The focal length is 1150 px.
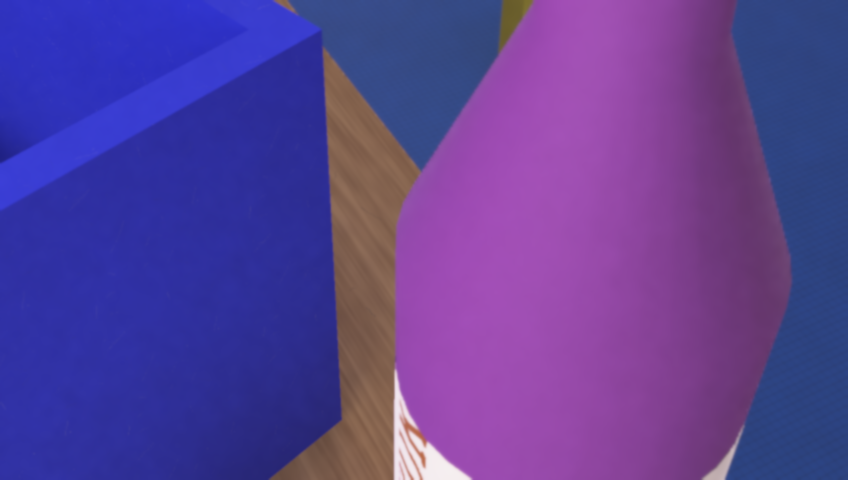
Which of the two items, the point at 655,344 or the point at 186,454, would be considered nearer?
the point at 655,344

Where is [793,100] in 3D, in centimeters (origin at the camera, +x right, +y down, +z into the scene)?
(55.9, -21.1, 174.7)

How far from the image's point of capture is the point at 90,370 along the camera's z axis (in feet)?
0.982

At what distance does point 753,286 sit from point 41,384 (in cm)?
17.8

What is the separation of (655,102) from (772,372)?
126.9 cm

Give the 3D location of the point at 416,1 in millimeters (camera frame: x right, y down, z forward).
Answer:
(-12, -396, 1914)

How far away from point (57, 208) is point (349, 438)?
18.0cm

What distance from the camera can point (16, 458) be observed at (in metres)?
0.295

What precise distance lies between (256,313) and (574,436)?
158 mm

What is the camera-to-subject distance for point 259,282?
0.336 m

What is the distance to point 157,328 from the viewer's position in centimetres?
31.1

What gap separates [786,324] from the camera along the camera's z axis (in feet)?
4.689

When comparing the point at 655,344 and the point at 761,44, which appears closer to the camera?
the point at 655,344

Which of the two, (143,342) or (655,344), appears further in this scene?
(143,342)

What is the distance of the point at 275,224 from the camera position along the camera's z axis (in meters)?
0.328

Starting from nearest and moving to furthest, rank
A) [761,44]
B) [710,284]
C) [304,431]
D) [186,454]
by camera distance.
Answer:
1. [710,284]
2. [186,454]
3. [304,431]
4. [761,44]

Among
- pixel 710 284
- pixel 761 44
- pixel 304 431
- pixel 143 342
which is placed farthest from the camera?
pixel 761 44

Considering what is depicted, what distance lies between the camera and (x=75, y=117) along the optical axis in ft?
1.352

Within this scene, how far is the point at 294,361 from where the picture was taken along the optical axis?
374 mm

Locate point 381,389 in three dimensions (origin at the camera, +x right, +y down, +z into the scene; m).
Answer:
(-0.016, 0.056, 0.430)

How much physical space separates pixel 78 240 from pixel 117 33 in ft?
0.341

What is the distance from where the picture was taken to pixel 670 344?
19.4 centimetres

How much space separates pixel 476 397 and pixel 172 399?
150 millimetres
